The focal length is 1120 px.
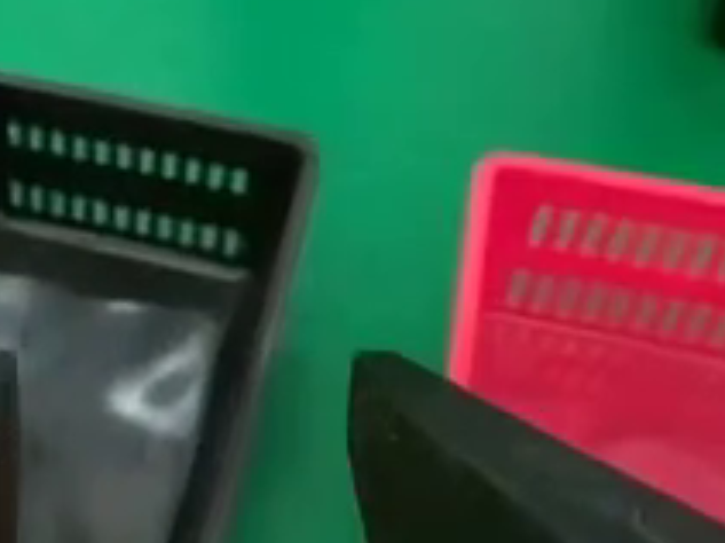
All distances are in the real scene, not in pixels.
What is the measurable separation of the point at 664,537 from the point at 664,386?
0.272 meters

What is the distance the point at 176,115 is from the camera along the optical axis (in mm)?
308

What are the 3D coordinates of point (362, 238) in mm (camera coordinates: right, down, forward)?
(-2, -10, 358)

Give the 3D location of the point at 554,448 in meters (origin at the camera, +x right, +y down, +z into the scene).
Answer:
(0.013, 0.013, 0.087)

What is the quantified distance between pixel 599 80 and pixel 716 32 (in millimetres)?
43

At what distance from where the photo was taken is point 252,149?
31.0 cm

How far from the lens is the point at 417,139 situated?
38.6cm

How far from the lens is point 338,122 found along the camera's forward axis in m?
0.385

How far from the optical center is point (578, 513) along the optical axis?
7.6cm

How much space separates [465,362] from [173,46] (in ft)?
0.599

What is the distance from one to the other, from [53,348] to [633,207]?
16.2cm

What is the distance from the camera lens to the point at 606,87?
0.411 metres

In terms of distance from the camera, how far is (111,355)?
317 millimetres

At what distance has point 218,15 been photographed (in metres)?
0.408

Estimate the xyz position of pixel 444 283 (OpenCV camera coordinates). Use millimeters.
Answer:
(23, 3, 354)

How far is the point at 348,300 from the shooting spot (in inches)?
13.53

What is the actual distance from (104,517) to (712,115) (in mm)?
247
